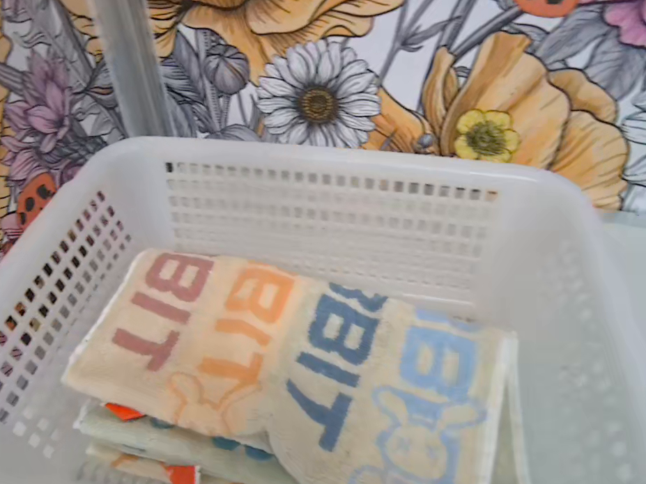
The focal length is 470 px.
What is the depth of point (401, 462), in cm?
25.0
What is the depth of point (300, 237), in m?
0.379
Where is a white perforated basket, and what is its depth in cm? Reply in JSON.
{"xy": [479, 240], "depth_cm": 34.3}
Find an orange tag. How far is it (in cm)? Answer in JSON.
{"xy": [182, 472], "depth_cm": 27.2}
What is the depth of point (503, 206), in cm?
32.4
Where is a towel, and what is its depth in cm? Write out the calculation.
Pixel: (242, 350)
Edges: (109, 305), (496, 448)
Size in pixels = sqrt((496 - 109)**2 + (448 - 305)**2) = 413 px
Real size ~ 24.7 cm
Depth = focal length * real size / size in pixels = 470 * 24.7 / 413 = 28.1 cm
